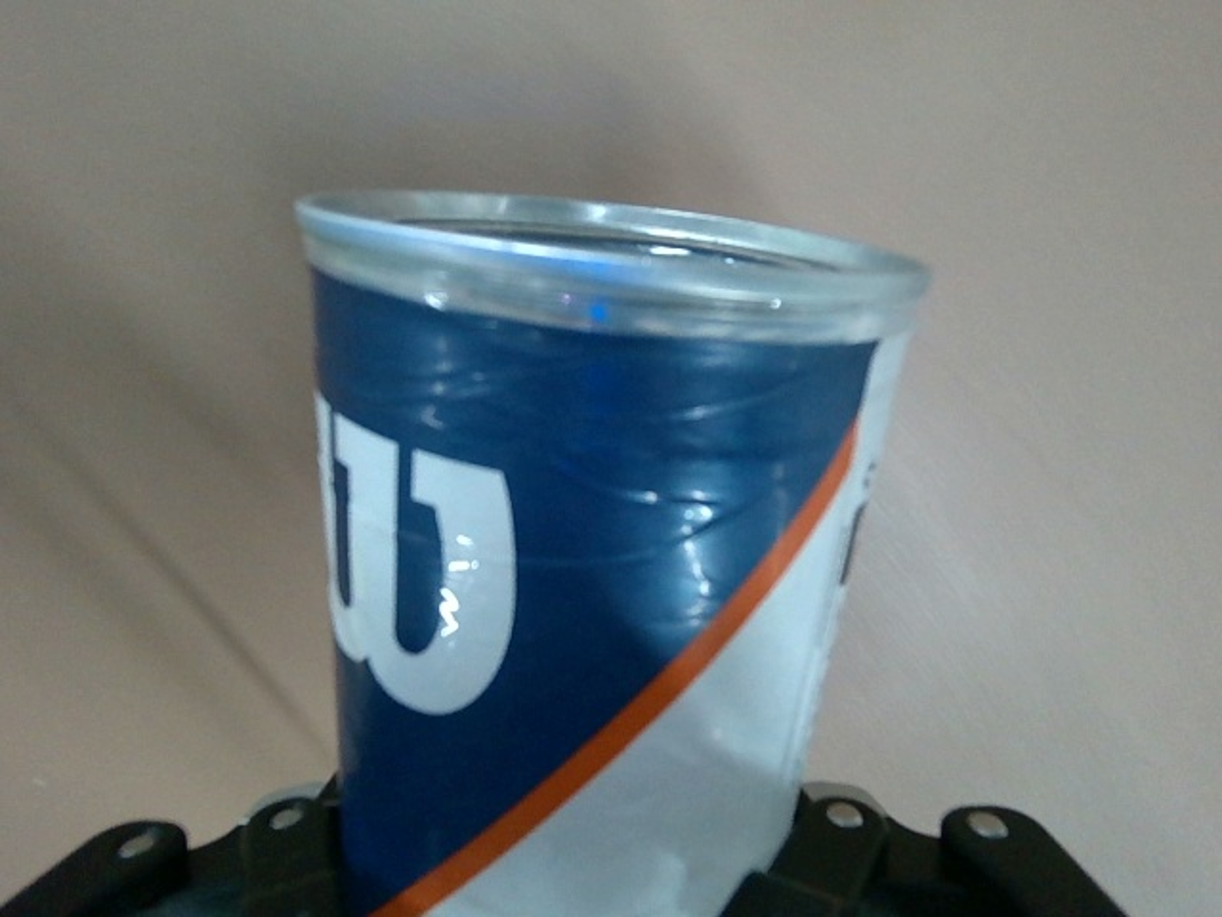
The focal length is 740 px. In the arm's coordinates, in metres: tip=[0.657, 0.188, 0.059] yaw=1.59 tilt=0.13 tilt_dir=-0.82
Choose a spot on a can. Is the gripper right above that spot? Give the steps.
Can: at (604, 415)
Going straight down, the gripper lands at: (596, 619)
Error right in the picture ≈ 0.014 m
Error up in the picture ≈ 0.078 m
Picture right, in the arm's axes = (cos(yaw), sin(yaw)) = (cos(1.59), sin(1.59)) = (-0.019, 1.000)
Picture up, in the arm's axes = (-sin(yaw), cos(yaw)) = (-1.000, -0.019)
Move = error right · picture right + error up · picture up = 0.014 · (-0.019, 1.000) + 0.078 · (-1.000, -0.019) = (-0.078, 0.013) m
Goal = tip + move = (0.657, 0.188) + (-0.078, 0.013) = (0.579, 0.201) m
Distance to move = √((-0.078)² + 0.013²) = 0.079 m
Lined up (within 0.02 m)? 0.079 ≥ 0.02, so no
